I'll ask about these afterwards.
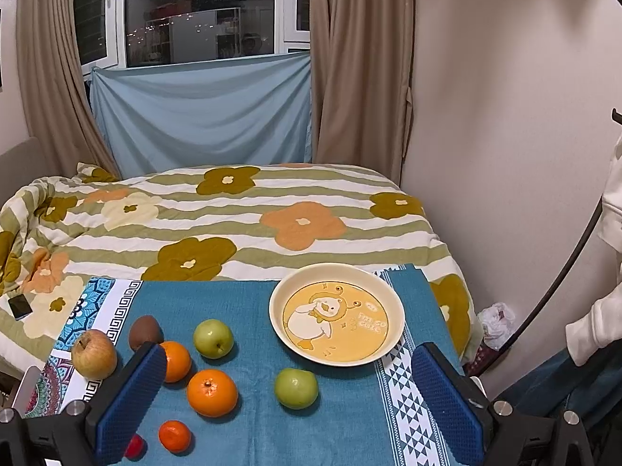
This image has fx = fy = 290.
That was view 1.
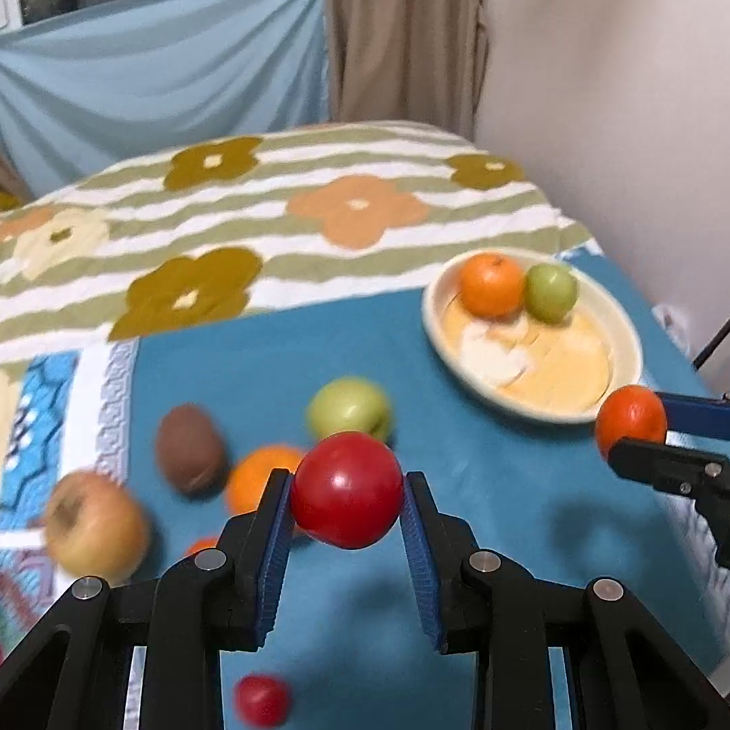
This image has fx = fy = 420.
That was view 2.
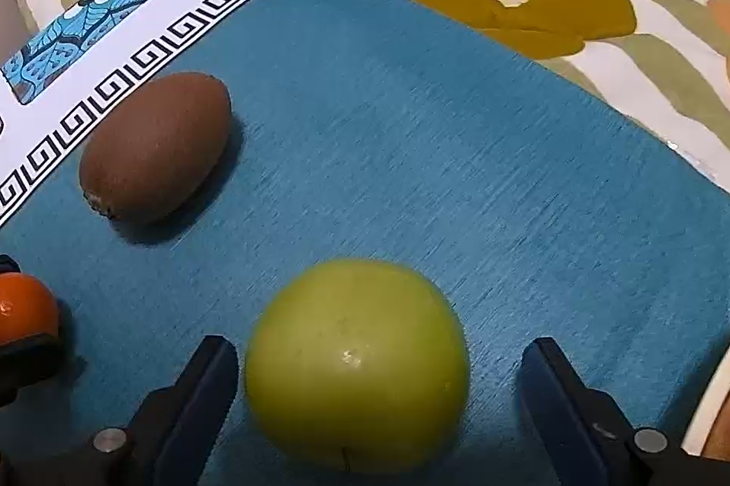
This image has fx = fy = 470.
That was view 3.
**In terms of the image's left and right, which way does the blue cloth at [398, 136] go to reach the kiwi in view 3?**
Left

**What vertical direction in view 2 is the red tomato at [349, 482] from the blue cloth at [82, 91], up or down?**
Down

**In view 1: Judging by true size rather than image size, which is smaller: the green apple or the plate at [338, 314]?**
The green apple

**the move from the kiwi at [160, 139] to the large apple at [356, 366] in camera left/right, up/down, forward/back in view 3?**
Right by 6.7 centimeters / down by 5.6 centimeters / back by 5.2 centimeters

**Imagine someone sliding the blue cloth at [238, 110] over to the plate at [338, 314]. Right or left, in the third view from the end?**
Right

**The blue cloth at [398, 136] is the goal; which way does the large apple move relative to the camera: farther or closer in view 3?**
Farther

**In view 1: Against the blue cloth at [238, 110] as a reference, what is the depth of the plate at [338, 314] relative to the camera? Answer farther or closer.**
Closer

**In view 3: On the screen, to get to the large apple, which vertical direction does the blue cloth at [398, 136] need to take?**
Down

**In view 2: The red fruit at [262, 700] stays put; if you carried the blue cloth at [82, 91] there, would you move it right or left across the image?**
Right

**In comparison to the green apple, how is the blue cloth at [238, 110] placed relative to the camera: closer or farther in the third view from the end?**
Farther

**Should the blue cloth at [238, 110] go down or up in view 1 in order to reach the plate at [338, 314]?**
Down

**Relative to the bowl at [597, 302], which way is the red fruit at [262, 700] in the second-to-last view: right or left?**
Left

